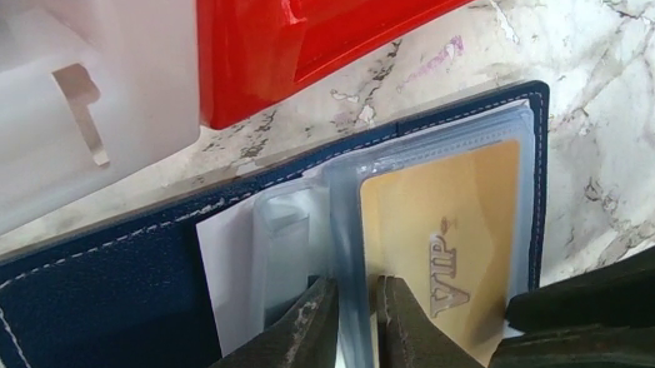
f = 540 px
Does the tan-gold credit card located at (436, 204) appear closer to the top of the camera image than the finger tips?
yes

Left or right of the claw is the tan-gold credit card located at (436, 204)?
right

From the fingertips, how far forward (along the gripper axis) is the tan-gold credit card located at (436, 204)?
2.4 cm

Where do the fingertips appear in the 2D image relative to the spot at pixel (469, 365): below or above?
above

